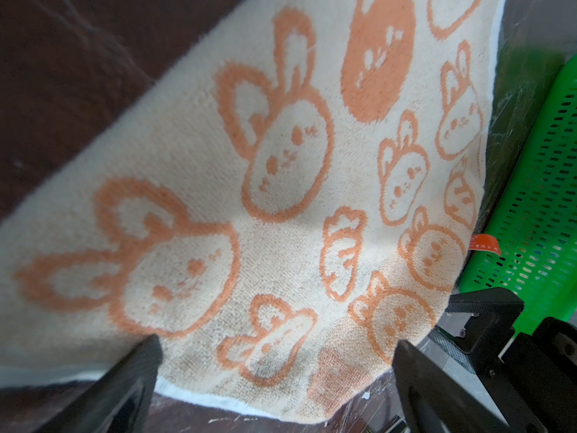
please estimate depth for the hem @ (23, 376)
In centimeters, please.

6.7 centimeters.

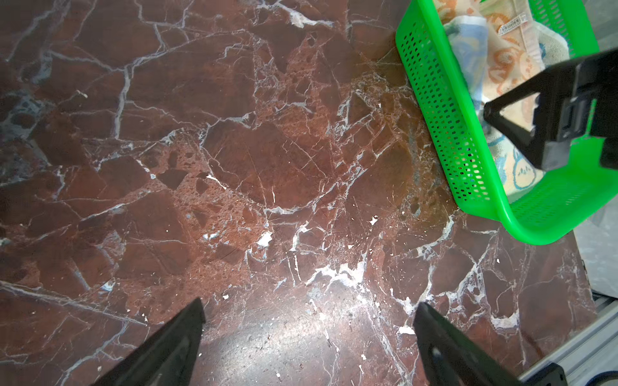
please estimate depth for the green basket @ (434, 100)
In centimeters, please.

30.3 centimeters.

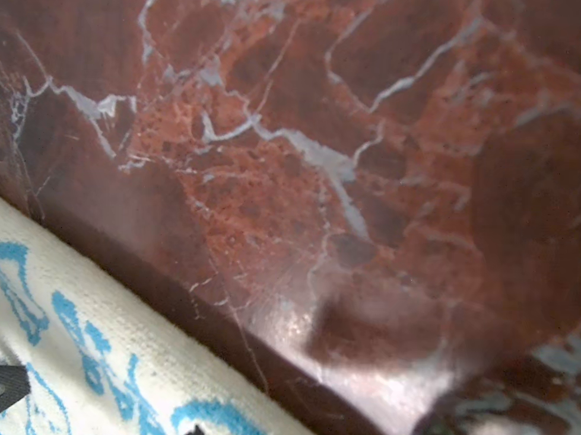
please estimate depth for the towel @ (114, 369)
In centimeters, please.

14.6 centimeters.

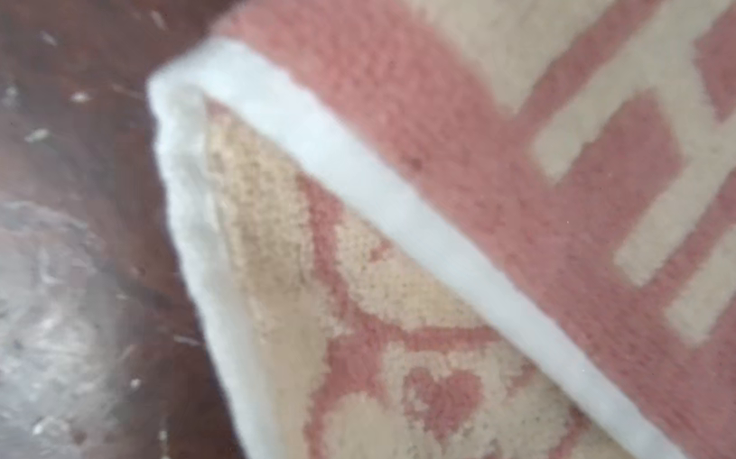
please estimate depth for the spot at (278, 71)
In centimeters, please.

6.9 centimeters.

